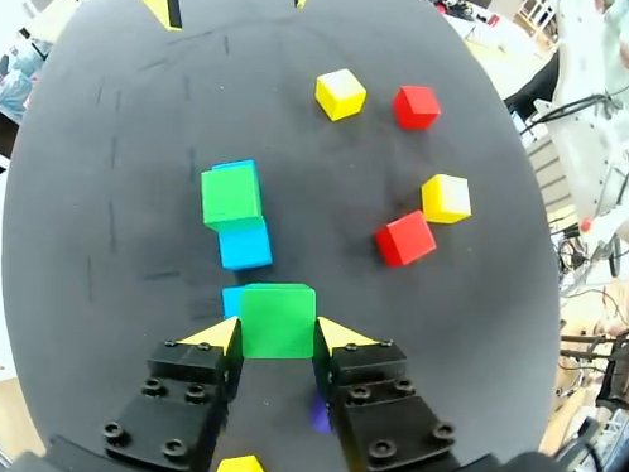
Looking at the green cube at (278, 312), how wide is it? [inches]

Approximately 1.2 in.

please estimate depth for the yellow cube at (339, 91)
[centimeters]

Maybe 19.1 cm.

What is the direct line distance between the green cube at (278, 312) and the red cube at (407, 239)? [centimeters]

It comes to 11.1 cm.

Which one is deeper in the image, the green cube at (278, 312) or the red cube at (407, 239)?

My answer is the red cube.

